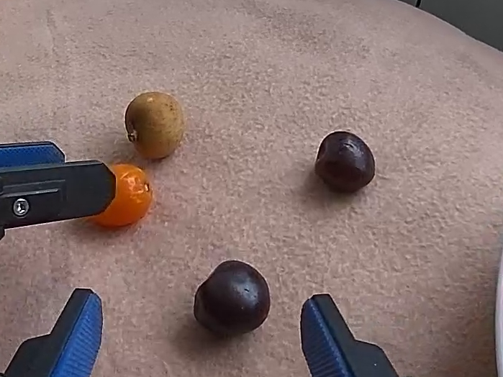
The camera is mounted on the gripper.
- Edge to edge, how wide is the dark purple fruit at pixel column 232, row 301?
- 2.3 centimeters
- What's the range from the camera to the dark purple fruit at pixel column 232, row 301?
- 13.5 centimeters
